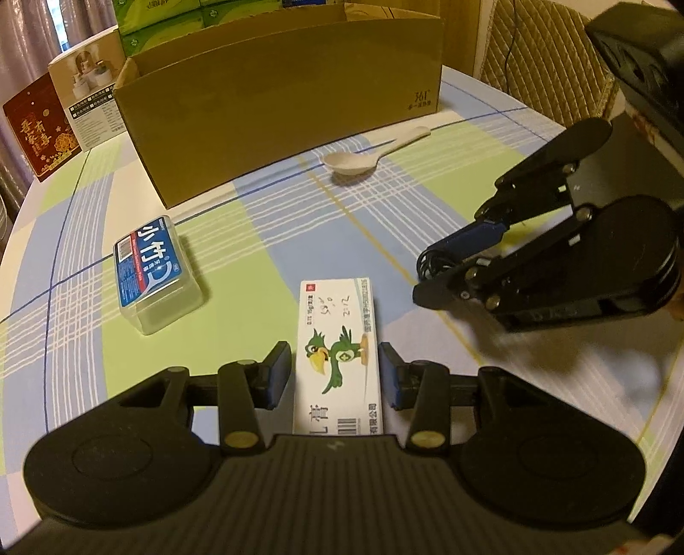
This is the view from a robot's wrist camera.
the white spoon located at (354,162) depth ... 273 mm
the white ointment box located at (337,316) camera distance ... 153 mm
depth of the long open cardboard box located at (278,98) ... 233 mm
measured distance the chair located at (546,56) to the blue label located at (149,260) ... 901 mm
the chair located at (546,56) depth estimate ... 518 mm
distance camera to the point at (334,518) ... 40 mm
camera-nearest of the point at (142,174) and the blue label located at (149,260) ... the blue label located at (149,260)
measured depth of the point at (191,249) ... 224 mm
